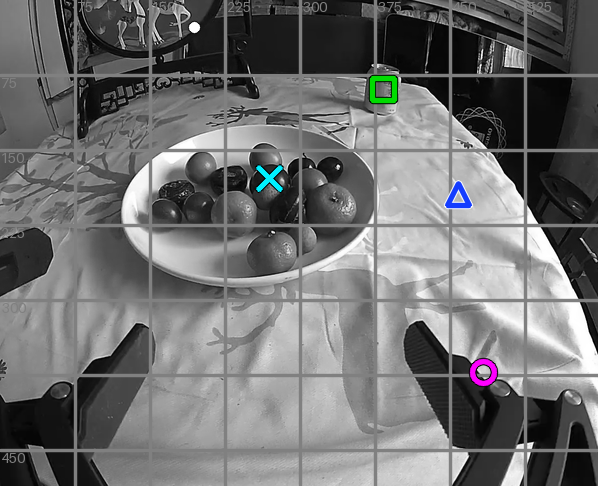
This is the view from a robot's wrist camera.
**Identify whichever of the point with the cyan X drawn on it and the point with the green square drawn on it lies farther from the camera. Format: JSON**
{"value": "point with the green square drawn on it"}

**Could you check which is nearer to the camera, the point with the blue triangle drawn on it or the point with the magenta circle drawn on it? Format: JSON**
{"value": "point with the magenta circle drawn on it"}

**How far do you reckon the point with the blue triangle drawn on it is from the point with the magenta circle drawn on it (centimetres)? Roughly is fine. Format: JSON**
{"value_cm": 23}

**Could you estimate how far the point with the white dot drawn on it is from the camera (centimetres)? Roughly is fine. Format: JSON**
{"value_cm": 48}

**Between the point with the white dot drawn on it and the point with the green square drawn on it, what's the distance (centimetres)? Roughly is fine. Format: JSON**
{"value_cm": 40}

